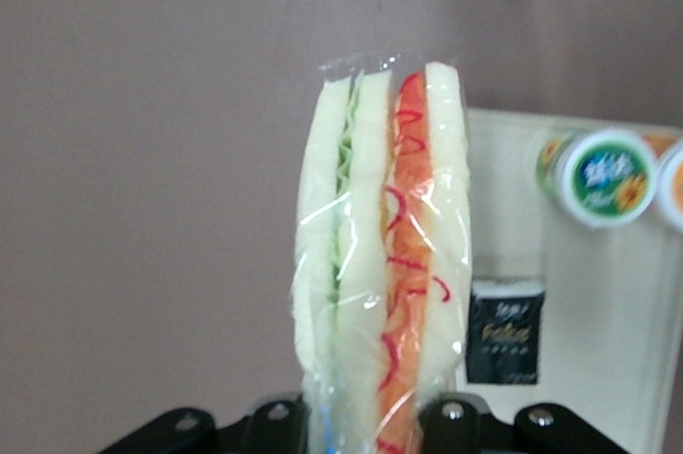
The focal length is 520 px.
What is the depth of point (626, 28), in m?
0.359
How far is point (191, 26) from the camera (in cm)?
36.6
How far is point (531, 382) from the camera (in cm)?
36.4
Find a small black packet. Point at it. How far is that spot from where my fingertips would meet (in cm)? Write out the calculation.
Where the fingertips would meet: pixel (379, 367), depth ≈ 15.5 cm
Small black packet: pixel (503, 343), depth ≈ 36.0 cm
Ahead = object depth - fingertip depth = 36.0 - 15.5 = 20.5 cm
Right of the fingertips ≈ 7.3 cm
Down from the fingertips ≈ 5.4 cm
Straight-line distance = sqrt(ahead^2 + right^2 + down^2) = sqrt(20.5^2 + 7.3^2 + 5.4^2) = 22.4 cm
